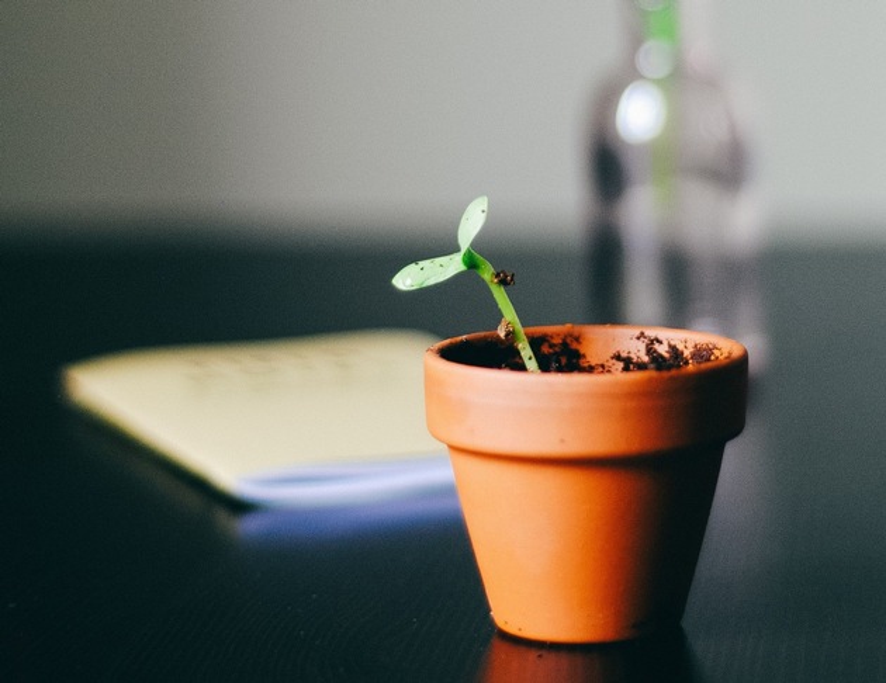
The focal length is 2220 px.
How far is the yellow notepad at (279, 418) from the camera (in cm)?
67.2
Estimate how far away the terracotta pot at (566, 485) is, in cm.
46.1
